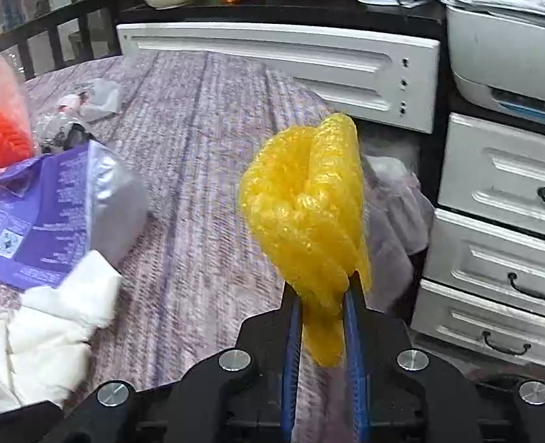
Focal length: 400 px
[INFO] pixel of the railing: <0, 28>
